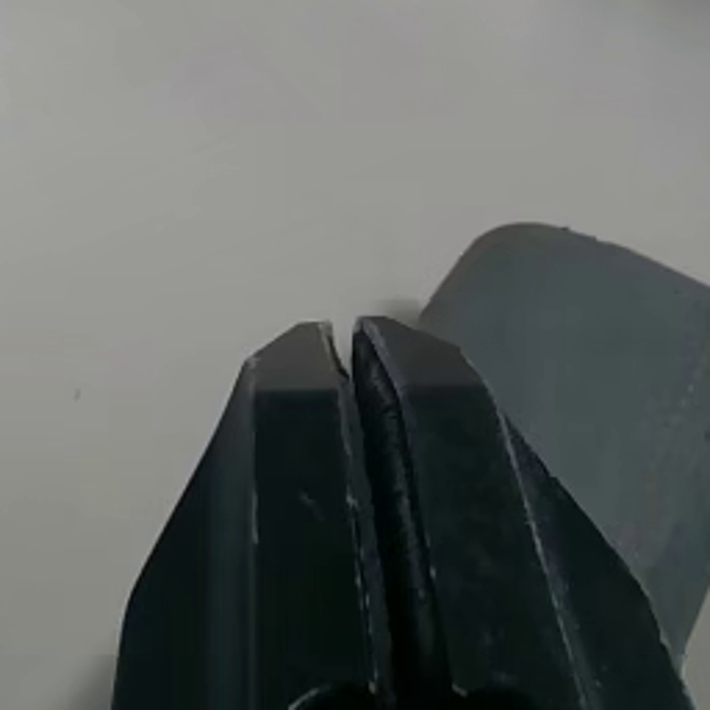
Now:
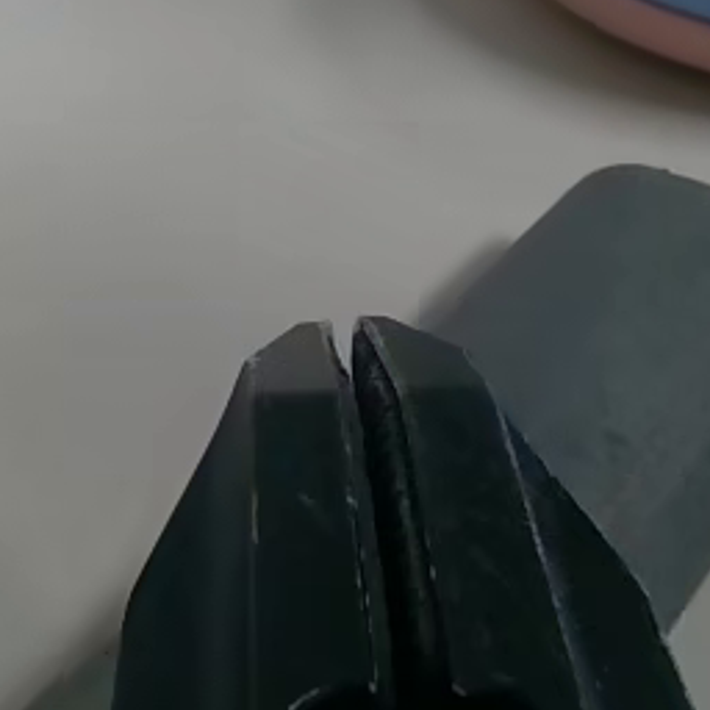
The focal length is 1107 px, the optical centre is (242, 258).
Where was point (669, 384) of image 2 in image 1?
[604, 485]
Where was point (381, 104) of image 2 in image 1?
[255, 157]
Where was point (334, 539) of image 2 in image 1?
on the gripper
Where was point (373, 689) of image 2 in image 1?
on the gripper
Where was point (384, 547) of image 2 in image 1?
on the gripper
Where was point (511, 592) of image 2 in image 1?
on the gripper
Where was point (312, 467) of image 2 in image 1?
on the gripper
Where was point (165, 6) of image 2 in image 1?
[8, 61]
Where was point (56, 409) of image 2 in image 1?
out of view
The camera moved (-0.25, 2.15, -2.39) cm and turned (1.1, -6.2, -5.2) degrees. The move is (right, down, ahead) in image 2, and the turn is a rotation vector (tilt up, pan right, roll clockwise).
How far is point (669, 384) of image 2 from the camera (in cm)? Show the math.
Same point in image 1: (604, 485)
Lens distortion: small
Corrected for the turn = (604, 485) rotated by (-1.1, 6.2, 5.2) degrees = (719, 556)
Shift in y = 556 - 384 = 172 px
Pixels from centre = 556 - 258 = 298 px
Depth = (focal length * move down - pixels from centre * move ahead) / shift = (1107 * 2.15 - 298 * (-2.39)) / 172 = (2380.05 - (-712.22)) / 172 = 3092.27 / 172 = 18.0 cm
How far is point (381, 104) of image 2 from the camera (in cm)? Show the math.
Same point in image 1: (255, 157)
Lens distortion: small
Corrected for the turn = (255, 157) rotated by (-1.1, 6.2, 5.2) degrees = (383, 185)
Shift in y = 185 - 104 = 81 px
Pixels from centre = 185 - 258 = -73 px
Depth = (focal length * move down - pixels from centre * move ahead) / shift = (1107 * 2.15 - (-73) * (-2.39)) / 81 = (2380.05 - 174.47) / 81 = 2205.58 / 81 = 27.2 cm
